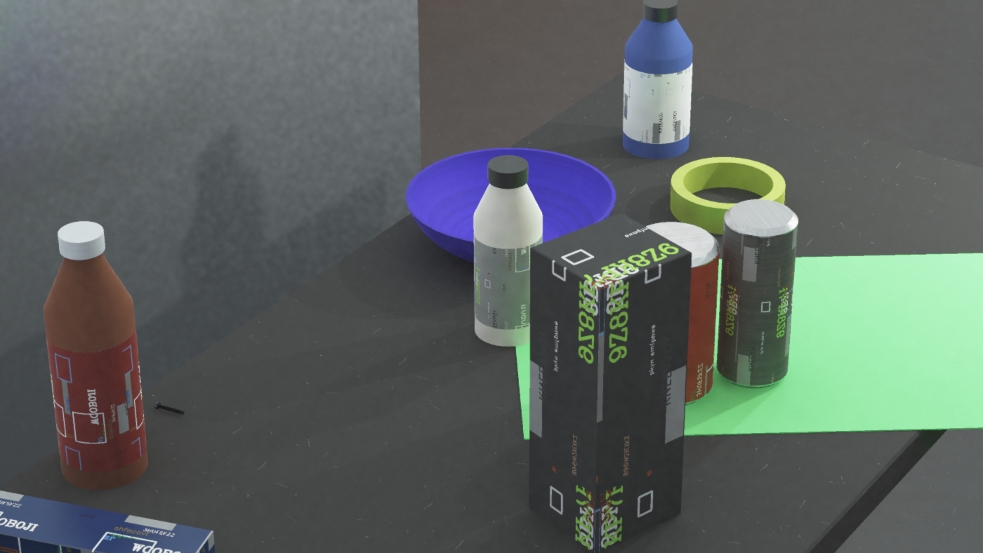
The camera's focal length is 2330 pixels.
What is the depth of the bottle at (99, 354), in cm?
154.5
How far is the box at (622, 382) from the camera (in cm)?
152.9
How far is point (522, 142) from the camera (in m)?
2.083
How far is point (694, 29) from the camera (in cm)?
418.9
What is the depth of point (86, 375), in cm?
156.6
